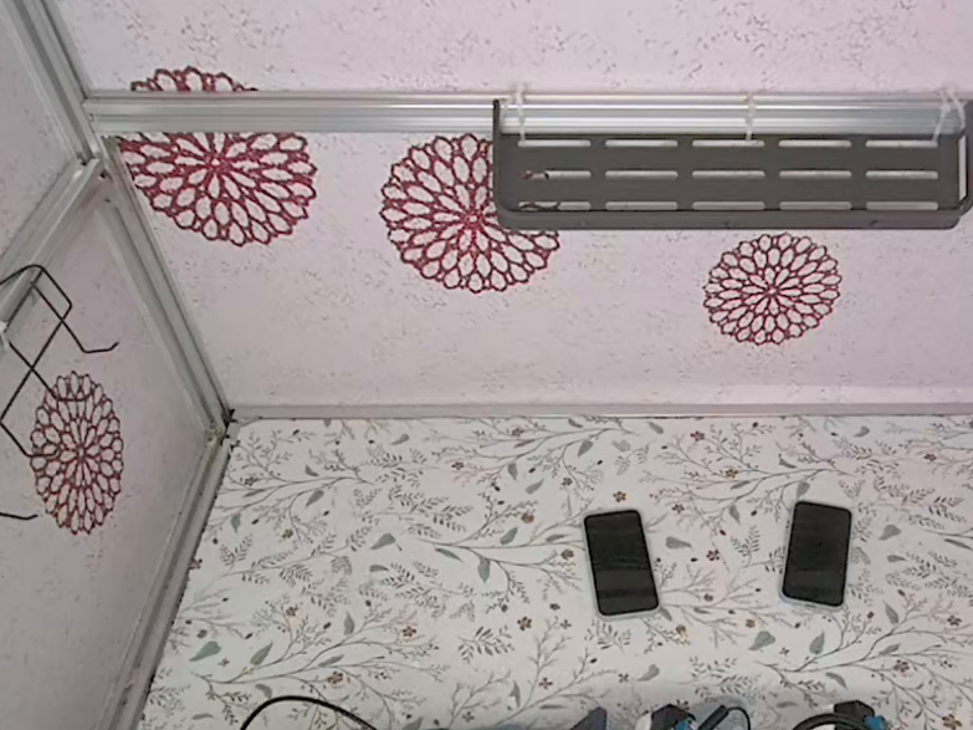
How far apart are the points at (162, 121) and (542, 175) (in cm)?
38.9
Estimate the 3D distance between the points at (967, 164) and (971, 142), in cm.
2.1
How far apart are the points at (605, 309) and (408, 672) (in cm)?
50.6
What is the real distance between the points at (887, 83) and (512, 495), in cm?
62.0
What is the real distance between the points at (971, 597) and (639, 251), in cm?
55.8
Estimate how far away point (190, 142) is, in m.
0.978
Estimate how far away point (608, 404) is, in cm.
129.0
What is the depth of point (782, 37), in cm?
90.6
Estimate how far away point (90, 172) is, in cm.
94.1
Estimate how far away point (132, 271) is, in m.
1.060
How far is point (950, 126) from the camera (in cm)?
94.2
